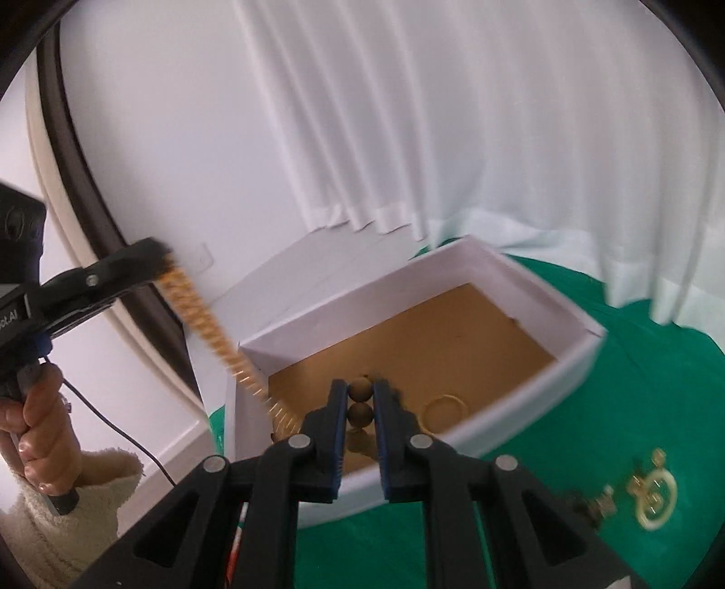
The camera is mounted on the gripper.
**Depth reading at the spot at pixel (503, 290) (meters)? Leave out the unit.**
0.406

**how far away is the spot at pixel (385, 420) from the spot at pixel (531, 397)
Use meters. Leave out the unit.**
0.221

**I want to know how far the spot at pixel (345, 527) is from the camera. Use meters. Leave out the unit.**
0.255

